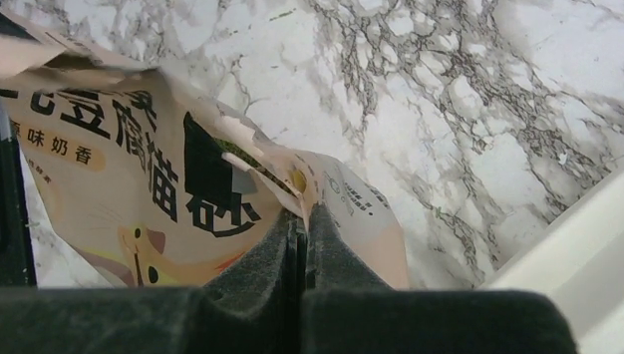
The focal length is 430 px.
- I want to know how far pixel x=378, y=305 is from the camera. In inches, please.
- 1.3 in from the camera.
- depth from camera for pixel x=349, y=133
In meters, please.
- It's about 0.344 m away.
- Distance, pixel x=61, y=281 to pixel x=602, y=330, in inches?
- Somewhere around 13.9 in.
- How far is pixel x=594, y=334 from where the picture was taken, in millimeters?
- It's 143 mm away.
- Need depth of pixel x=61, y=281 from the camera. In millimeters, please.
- About 342 mm.
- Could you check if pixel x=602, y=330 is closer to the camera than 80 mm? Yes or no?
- no
